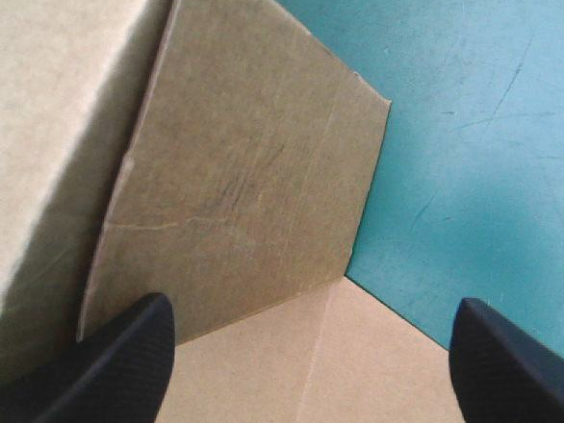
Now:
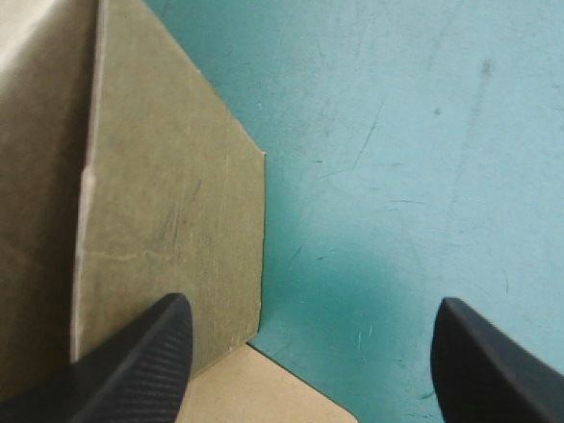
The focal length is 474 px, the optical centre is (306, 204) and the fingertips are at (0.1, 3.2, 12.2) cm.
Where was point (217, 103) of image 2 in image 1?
[328, 61]
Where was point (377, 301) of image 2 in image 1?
[510, 266]
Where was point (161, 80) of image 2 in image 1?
[246, 55]
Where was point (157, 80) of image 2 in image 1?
[241, 56]
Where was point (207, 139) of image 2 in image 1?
[303, 103]
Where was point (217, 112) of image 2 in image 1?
[326, 72]
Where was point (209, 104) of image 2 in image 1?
[315, 65]
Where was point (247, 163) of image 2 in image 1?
[361, 118]
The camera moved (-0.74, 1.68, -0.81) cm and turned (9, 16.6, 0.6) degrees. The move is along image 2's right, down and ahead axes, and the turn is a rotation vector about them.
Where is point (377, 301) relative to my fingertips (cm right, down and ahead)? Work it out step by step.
In image 1: (510, 266)
Lens distortion: small
With the camera's turn undone = (510, 266) rotated by (-9, -16.6, -0.6) degrees = (366, 335)
Shift in y = 335 - 301 = 34 px
Pixels from centre = 335 - 204 = 131 px
Depth = (focal length * move down - pixels from centre * move ahead) / shift = (474 * 1.68 - 131 * (-0.81)) / 34 = (796.32 - (-106.11)) / 34 = 902.43 / 34 = 26.5 cm
Right of the camera = (x - centre x) * depth / focal length = (377 - 306) * 26.5 / 474 = 4.0 cm
Down from the camera = (y - centre y) * depth / focal length = (301 - 204) * 26.5 / 474 = 5.4 cm
Offset = (right, down, depth) - fingertips = (4.0, 5.4, 26.5) - (0.1, 3.2, 12.2) = (3.9, 2.2, 14.3) cm
Would closing now pinch that exact spot? no
